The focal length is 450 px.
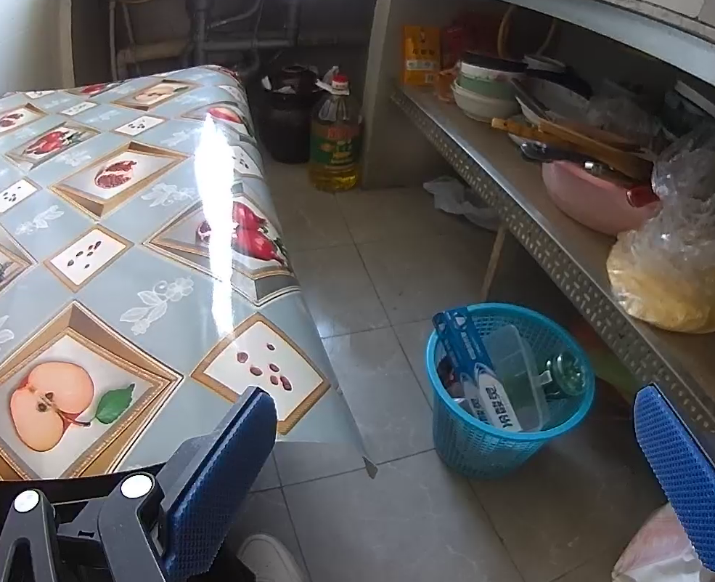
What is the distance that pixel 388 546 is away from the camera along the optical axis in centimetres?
60.6

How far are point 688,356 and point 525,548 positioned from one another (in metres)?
0.399

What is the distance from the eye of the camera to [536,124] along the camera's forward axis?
29.82 inches

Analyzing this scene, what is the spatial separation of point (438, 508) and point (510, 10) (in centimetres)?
121.2

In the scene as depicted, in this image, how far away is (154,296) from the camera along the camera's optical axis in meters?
0.297

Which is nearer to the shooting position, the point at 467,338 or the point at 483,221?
the point at 467,338

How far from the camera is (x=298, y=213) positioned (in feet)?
4.090

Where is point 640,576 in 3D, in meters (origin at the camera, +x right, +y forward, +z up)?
(0.384, 0.462, -0.437)

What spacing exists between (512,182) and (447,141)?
204 millimetres

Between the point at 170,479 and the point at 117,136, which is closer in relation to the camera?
the point at 170,479

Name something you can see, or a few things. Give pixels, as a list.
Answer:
- clear plastic box (515, 370)

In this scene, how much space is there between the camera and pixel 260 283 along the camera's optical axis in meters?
0.318

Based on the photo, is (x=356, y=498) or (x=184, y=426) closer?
(x=184, y=426)

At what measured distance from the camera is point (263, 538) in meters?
0.561

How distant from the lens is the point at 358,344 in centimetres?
90.7

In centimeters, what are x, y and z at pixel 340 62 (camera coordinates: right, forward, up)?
(-10.0, 155.1, 85.7)

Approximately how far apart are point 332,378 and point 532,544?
54.0 cm

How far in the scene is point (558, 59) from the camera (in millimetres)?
1102
